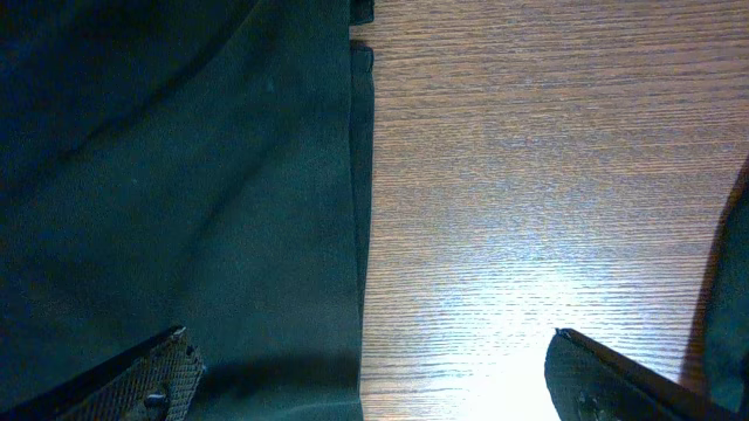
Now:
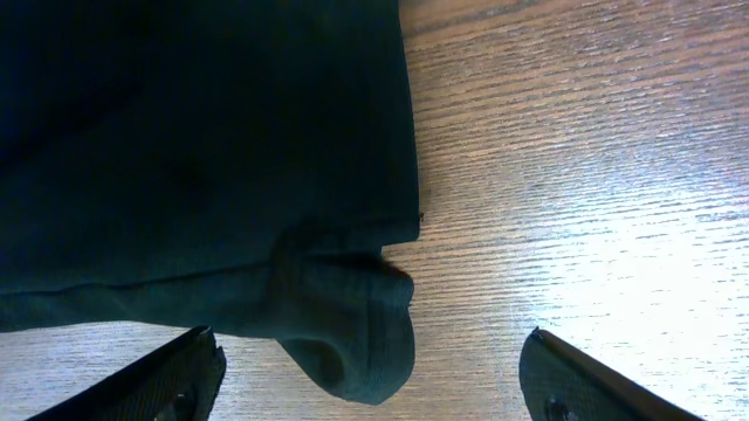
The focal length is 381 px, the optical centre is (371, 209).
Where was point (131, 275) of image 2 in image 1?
out of view
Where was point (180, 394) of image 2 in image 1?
on the gripper
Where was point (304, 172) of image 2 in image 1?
out of view
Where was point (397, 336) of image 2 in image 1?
out of view
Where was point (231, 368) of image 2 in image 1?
out of view
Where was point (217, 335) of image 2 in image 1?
on the gripper
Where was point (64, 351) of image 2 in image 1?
out of view
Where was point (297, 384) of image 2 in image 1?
out of view
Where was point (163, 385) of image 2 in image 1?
on the gripper
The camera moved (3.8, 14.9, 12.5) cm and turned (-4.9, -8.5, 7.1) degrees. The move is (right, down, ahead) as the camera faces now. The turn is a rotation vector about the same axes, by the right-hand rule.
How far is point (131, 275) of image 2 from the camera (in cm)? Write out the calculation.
Match in image 1: out of view, so can't triangulate
Estimated depth ~ 15.9 cm
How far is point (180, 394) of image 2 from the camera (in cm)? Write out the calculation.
Match in image 1: it moves with the camera, so can't triangulate
Estimated depth ~ 7.6 cm
